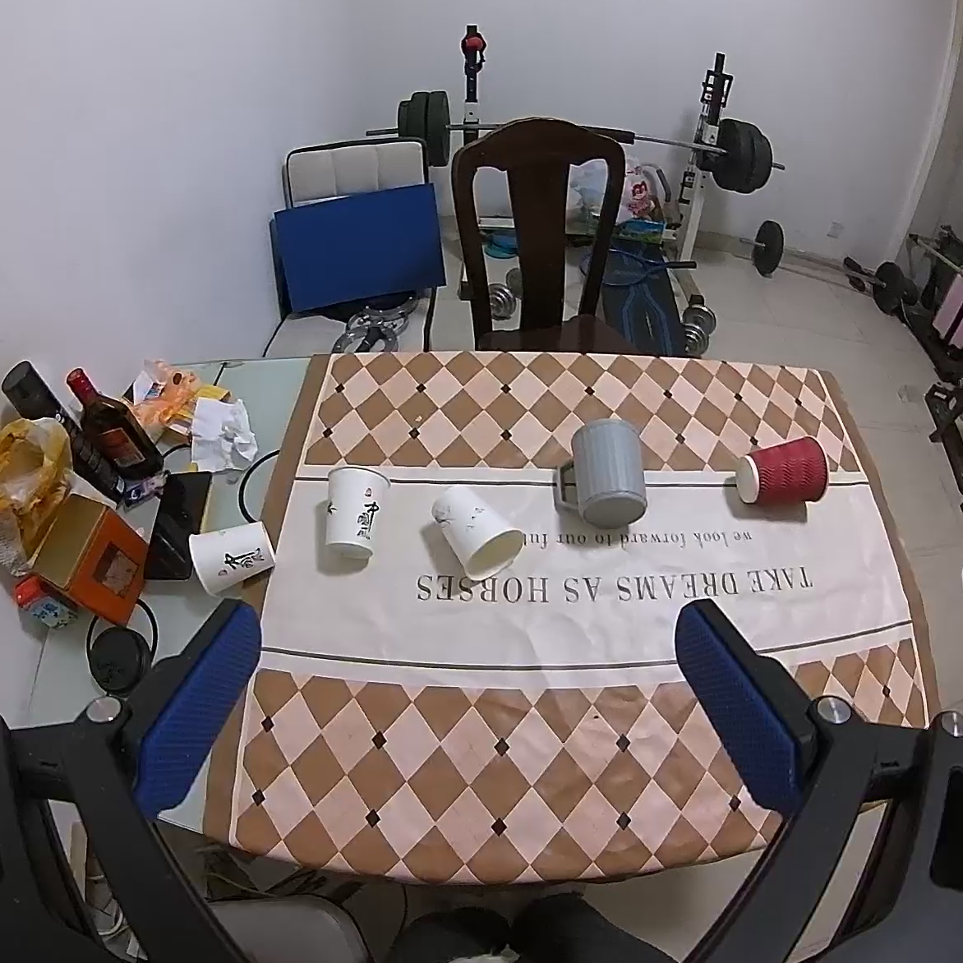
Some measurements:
What is the real-world size of the white paper cup at (481, 536) at its longest?
It comes to about 4.2 in.
Teleop here, how wide is the white paper cup at (481, 536) so I can set the jaws?
Around 2.4 in across.
Work out how far the white paper cup at (481, 536) is from the grey mug at (605, 470).
Somewhere around 6.3 in.
